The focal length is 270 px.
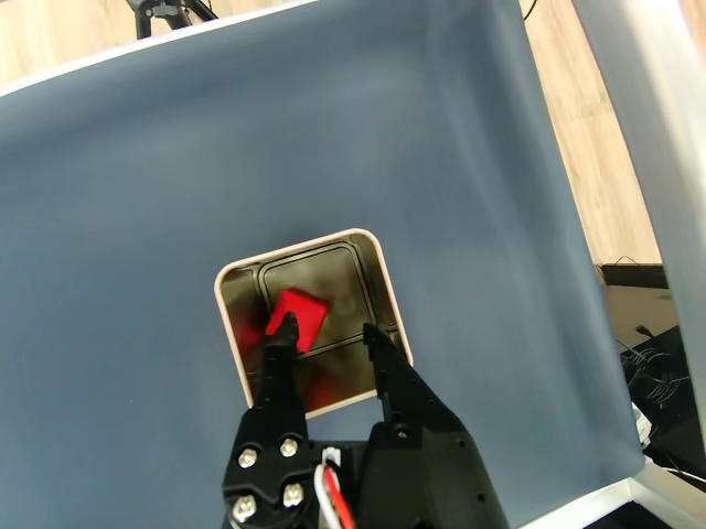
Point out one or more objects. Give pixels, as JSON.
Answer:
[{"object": "red cube", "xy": [298, 311]}]

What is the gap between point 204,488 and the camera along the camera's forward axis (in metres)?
0.197

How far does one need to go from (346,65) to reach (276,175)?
10.2cm

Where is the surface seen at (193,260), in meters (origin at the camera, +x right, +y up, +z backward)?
(-0.112, 0.003, -0.200)

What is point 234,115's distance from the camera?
201mm

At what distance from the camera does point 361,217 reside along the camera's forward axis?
0.212 meters

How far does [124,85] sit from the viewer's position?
0.598 ft

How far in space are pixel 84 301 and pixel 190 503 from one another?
6.48 inches

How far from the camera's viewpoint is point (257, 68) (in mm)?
198

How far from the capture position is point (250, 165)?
0.668ft

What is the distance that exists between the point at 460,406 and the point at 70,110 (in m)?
0.353

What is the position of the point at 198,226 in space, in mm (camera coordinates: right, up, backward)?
(-108, 28, -200)

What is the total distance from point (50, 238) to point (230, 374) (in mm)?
158

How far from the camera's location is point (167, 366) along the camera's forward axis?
198mm

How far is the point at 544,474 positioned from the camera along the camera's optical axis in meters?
0.219
